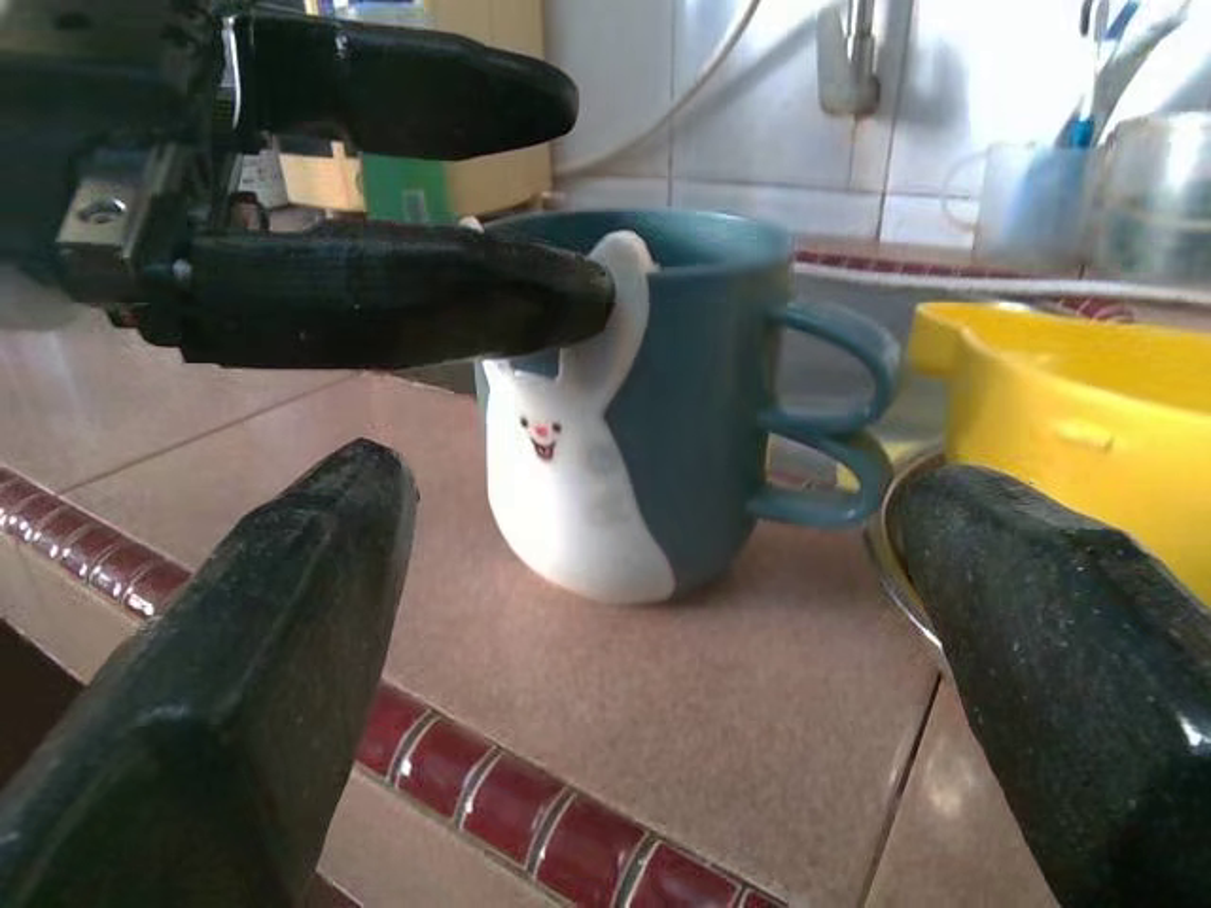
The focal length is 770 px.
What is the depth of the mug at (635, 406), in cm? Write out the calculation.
Real size ≈ 9.3 cm
Endpoints: (483, 406), (886, 406)
Apparent size = 886 − 483 = 403 px
Depth = focal length × real size / apparent size = 770 × 9.3 / 403 = 17.8 cm
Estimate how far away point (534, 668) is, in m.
0.190
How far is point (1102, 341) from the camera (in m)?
0.215
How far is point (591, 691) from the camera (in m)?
0.183
